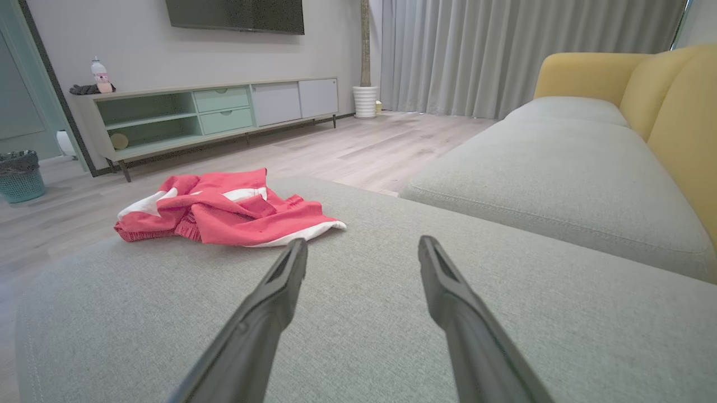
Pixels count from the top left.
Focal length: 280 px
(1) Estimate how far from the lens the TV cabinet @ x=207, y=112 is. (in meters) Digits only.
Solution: 1.928
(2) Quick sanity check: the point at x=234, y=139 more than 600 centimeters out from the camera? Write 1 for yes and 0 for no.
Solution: 0
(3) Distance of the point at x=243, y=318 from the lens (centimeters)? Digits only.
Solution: 7.2
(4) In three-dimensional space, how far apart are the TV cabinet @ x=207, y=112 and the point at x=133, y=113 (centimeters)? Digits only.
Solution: 43.7
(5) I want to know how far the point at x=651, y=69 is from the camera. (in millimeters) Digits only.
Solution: 1314
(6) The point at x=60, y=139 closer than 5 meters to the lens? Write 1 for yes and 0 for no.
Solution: 1
